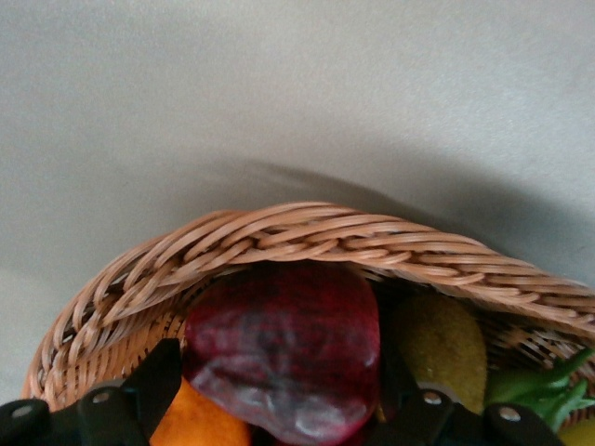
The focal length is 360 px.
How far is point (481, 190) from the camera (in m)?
0.179
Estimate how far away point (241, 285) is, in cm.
13.8
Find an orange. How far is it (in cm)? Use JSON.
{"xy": [191, 423], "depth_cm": 16.0}
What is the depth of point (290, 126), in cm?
16.8
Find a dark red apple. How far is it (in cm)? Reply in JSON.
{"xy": [279, 345], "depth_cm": 12.5}
